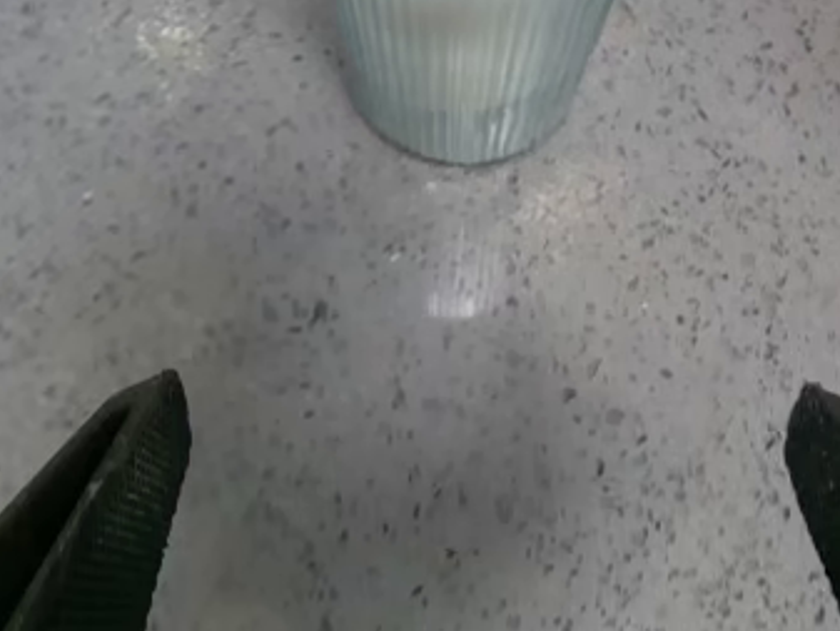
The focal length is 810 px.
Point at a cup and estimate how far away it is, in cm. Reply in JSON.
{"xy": [469, 66], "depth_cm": 19.2}
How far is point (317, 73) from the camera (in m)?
0.250
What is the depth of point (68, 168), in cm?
24.4
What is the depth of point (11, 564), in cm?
8.3
